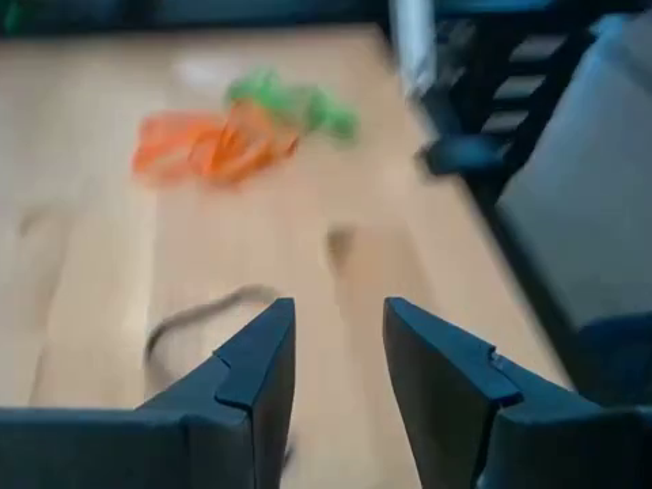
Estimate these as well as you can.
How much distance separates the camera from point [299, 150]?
About 30.3 centimetres.
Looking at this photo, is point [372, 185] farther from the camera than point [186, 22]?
Nope.
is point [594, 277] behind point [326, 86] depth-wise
Yep.
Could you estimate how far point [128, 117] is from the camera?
About 31.7 centimetres.
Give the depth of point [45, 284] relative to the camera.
About 21.7 centimetres.
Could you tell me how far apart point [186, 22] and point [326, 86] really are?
About 14.5 centimetres.
